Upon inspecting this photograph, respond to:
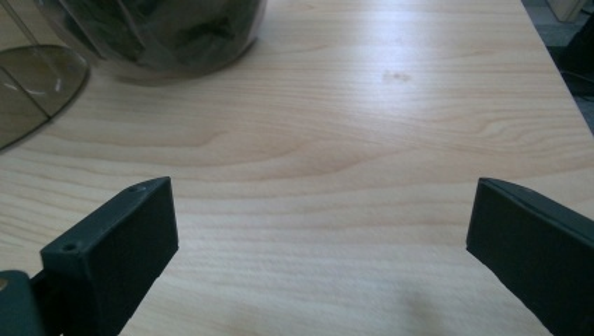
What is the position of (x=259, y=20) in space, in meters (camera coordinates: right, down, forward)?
(-0.027, -0.109, 0.224)

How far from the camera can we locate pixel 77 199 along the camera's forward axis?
162 millimetres

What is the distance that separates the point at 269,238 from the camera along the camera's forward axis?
0.139 meters

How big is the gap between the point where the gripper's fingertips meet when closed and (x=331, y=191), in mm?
41

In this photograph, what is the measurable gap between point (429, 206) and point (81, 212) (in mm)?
174

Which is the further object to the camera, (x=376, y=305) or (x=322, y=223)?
(x=322, y=223)

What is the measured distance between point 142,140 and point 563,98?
0.832ft

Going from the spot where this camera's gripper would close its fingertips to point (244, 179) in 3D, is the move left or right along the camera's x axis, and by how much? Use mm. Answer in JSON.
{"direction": "left", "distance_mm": 36}

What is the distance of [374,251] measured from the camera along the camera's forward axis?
132 millimetres

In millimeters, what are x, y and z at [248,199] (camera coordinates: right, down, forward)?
(-24, 16, 153)

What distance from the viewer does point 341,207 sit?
146 mm

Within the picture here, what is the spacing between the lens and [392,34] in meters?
0.235

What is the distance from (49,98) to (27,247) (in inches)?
4.86

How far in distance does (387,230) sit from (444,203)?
0.032 metres

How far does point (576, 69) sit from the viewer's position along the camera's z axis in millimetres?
1186

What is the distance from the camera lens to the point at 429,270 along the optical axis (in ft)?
0.410

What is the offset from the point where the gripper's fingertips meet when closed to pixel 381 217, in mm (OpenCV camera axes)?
(31, 17, 29)

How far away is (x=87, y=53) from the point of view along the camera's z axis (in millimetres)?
193

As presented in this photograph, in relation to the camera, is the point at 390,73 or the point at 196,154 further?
the point at 390,73

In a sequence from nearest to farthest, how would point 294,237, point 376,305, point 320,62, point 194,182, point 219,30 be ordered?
point 376,305 < point 294,237 < point 194,182 < point 219,30 < point 320,62

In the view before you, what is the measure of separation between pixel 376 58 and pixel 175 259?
0.600 ft

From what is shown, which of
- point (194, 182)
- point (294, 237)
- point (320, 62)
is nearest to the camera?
point (294, 237)

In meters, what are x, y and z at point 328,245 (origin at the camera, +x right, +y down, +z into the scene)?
(0.014, 0.035, 0.135)

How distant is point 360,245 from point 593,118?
1403mm

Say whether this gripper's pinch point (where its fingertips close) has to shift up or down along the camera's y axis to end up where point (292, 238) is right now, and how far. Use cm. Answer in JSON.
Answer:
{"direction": "down", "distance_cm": 2.6}

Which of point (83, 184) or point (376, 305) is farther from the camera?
point (83, 184)

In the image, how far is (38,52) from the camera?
0.259 metres
